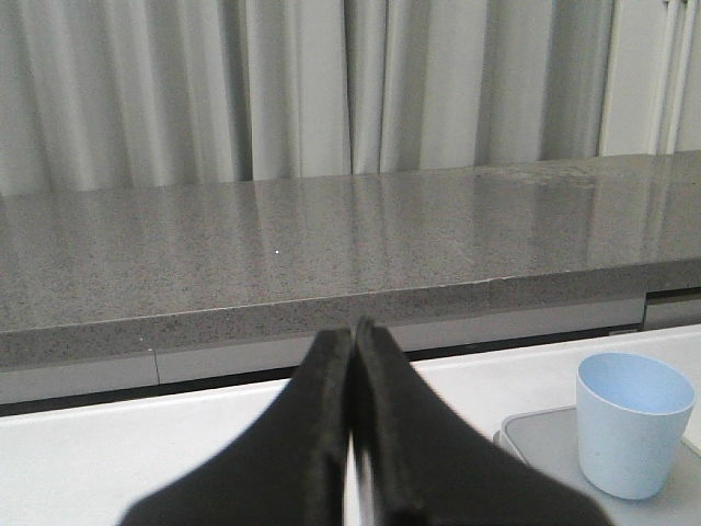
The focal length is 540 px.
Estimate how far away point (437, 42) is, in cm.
117.0
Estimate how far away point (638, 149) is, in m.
1.284
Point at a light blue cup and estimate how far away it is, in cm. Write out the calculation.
Location: (633, 399)
Edge pixels: (635, 355), (635, 499)
Span in the image = 499 - 355 = 144 px
Actual span ≈ 9.9 cm
Distance from the camera = focal length * actual span / span in the image = 540 * 9.9 / 144 = 37.1 cm
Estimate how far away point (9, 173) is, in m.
1.064
